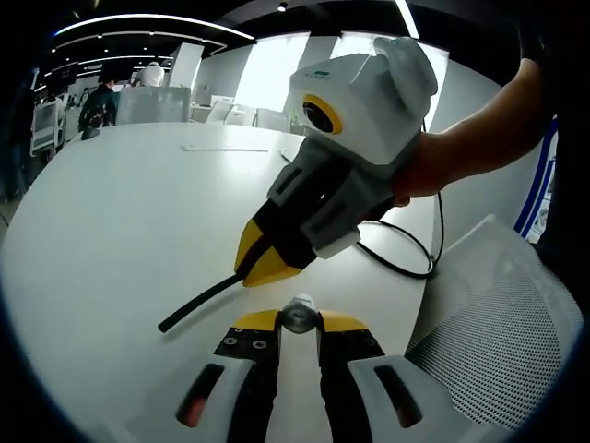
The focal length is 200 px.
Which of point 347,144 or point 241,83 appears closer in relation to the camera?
point 347,144

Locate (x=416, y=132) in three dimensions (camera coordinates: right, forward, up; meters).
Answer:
(0.069, 0.091, 0.053)

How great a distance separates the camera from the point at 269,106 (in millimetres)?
3498

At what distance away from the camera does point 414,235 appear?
402 millimetres

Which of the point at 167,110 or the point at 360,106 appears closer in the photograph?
the point at 360,106

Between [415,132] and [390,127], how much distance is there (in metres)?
0.024

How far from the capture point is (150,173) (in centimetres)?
27.1

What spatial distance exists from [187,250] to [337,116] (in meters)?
0.174

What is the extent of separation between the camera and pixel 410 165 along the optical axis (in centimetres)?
12.8

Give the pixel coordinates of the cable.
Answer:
(200, 300)

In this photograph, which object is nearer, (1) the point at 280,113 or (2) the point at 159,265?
(2) the point at 159,265

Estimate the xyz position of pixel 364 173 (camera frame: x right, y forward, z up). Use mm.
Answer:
(44, 122, 33)

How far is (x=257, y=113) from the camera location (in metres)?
1.667

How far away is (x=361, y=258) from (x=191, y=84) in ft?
23.757

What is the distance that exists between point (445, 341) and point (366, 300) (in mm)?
124

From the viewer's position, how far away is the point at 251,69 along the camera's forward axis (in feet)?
11.927

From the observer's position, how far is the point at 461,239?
0.973 feet

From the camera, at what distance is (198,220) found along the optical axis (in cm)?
21.6
